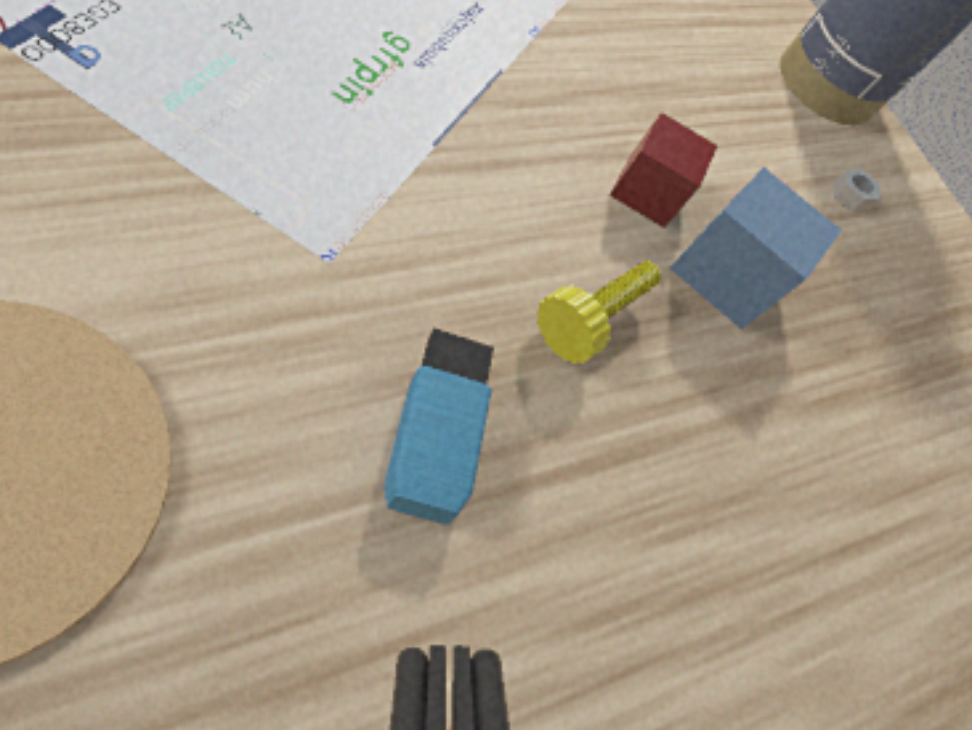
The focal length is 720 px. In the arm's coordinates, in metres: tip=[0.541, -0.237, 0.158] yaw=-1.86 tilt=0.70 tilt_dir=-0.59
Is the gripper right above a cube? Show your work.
Cube: at (665, 171)
Where the gripper would land if it went straight down: (334, 710)
Gap right in the picture ≈ 0.100 m
Gap up in the picture ≈ 0.176 m
Picture right, in the arm's axes = (cos(yaw), sin(yaw)) = (cos(-1.86), sin(-1.86)) = (-0.285, -0.958)
Picture up, in the arm's axes = (-sin(yaw), cos(yaw)) = (0.958, -0.285)
Move = gap right × picture right + gap up × picture up = 0.100 × (-0.285, -0.958) + 0.176 × (0.958, -0.285) = (0.140, -0.146) m
Goal = tip + move = (0.541, -0.237) + (0.140, -0.146) = (0.681, -0.383) m
Distance to move = √(0.140² + (-0.146)²) = 0.202 m
Lined up (within 0.02 m)? 0.202 ≥ 0.02, so no
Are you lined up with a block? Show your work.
Block: at (755, 250)
Where the gripper would land if it went straight down: (334, 710)
Gap right in the picture ≈ 0.124 m
Gap up in the picture ≈ 0.141 m
Picture right, in the arm's axes = (cos(yaw), sin(yaw)) = (cos(-1.86), sin(-1.86)) = (-0.285, -0.958)
Picture up, in the arm's axes = (-sin(yaw), cos(yaw)) = (0.958, -0.285)
Move = gap right × picture right + gap up × picture up = 0.124 × (-0.285, -0.958) + 0.141 × (0.958, -0.285) = (0.100, -0.159) m
Goal = tip + move = (0.541, -0.237) + (0.100, -0.159) = (0.641, -0.396) m
Distance to move = √(0.100² + (-0.159)²) = 0.188 m
Lined up (within 0.02 m)? 0.188 ≥ 0.02, so no
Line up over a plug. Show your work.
Plug: at (442, 431)
Where the gripper would land if it went straight down: (334, 710)
Gap right in the picture ≈ 0.021 m
Gap up in the picture ≈ 0.069 m
Picture right, in the arm's axes = (cos(yaw), sin(yaw)) = (cos(-1.86), sin(-1.86)) = (-0.285, -0.958)
Picture up, in the arm's axes = (-sin(yaw), cos(yaw)) = (0.958, -0.285)
Move = gap right × picture right + gap up × picture up = 0.021 × (-0.285, -0.958) + 0.069 × (0.958, -0.285) = (0.060, -0.040) m
Goal = tip + move = (0.541, -0.237) + (0.060, -0.040) = (0.601, -0.277) m
Distance to move = √(0.060² + (-0.040)²) = 0.072 m
Already lined up (within 0.02 m)? 0.072 ≥ 0.02, so no
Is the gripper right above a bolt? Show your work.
Bolt: at (582, 319)
Where the gripper would land if it went straight down: (334, 710)
Gap right in the picture ≈ 0.063 m
Gap up in the picture ≈ 0.108 m
Picture right, in the arm's axes = (cos(yaw), sin(yaw)) = (cos(-1.86), sin(-1.86)) = (-0.285, -0.958)
Picture up, in the arm's axes = (-sin(yaw), cos(yaw)) = (0.958, -0.285)
Move = gap right × picture right + gap up × picture up = 0.063 × (-0.285, -0.958) + 0.108 × (0.958, -0.285) = (0.086, -0.091) m
Goal = tip + move = (0.541, -0.237) + (0.086, -0.091) = (0.627, -0.328) m
Distance to move = √(0.086² + (-0.091)²) = 0.125 m
Lined up (within 0.02 m)? 0.125 ≥ 0.02, so no
